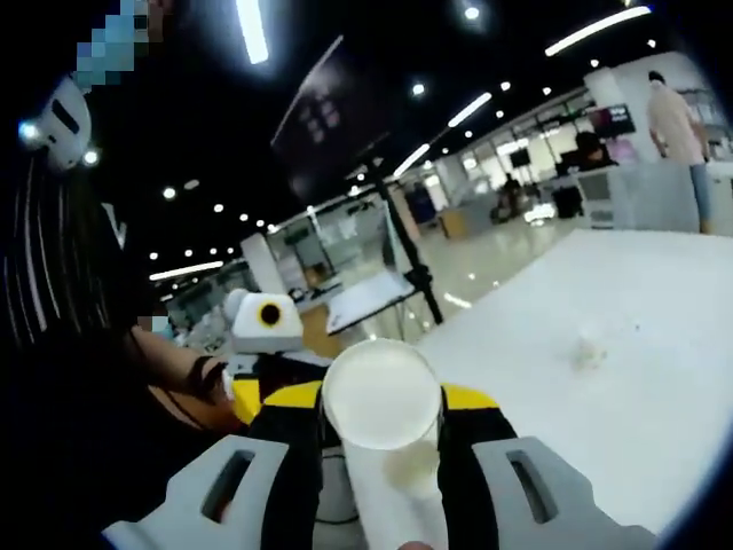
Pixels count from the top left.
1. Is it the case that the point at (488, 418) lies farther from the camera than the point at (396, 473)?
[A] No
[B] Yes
[A]
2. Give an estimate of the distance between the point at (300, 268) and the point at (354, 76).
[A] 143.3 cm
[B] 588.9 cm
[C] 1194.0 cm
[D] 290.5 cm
[B]
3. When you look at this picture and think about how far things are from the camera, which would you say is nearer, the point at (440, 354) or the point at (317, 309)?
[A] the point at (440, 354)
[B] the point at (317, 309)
[A]
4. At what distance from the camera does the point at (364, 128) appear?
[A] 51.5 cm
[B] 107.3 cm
[A]
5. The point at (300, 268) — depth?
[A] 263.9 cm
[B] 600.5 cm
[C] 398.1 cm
[B]
